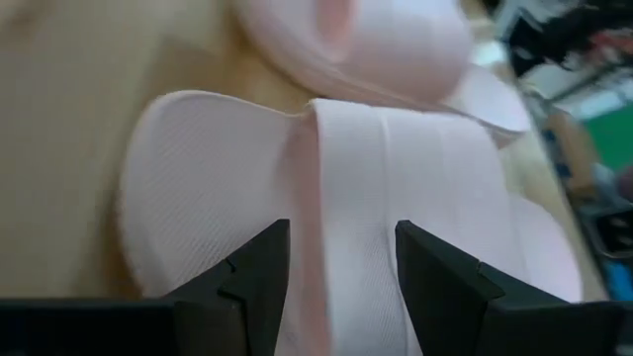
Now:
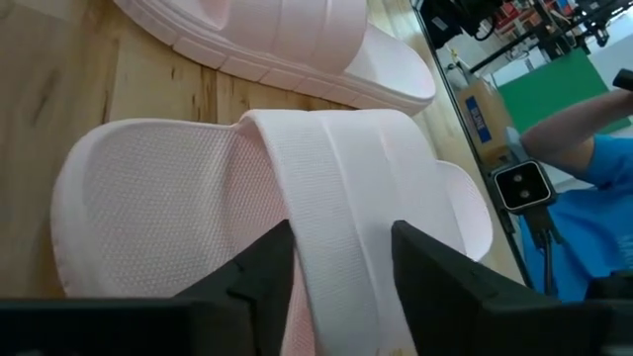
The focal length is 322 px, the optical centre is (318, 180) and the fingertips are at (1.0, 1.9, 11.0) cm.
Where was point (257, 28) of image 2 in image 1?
[368, 62]
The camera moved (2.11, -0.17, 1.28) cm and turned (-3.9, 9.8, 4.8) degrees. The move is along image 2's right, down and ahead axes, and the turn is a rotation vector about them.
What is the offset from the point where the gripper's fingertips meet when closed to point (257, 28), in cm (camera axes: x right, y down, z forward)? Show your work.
In image 1: (368, 62)
Lens distortion: small
Corrected for the turn = (368, 62) rotated by (3.9, -9.8, -4.8) degrees = (302, 36)
Shift in x = 302 − 257 = 45 px
Pixels from centre = 302 − 318 = -16 px
Depth = (focal length × move right − pixels from centre × move ahead) ÷ shift = (322 × 2.11 − (-16) × 1.28) ÷ 45 = (679.42 − (-20.48)) ÷ 45 = 699.9 ÷ 45 = 15.6 cm
Right of the camera = (x − centre x) × depth ÷ focal length = (257 − 318) × 15.6 ÷ 322 = -3.0 cm
Down from the camera = (y − centre y) × depth ÷ focal length = (28 − 180) × 15.6 ÷ 322 = -7.4 cm
From the fingertips = (right, down, depth) − fingertips = (-3.0, -7.4, 15.6) − (1.0, 1.9, 11.0) = (-4.0, -9.3, 4.6) cm
Would closing now pinch that exact spot? no
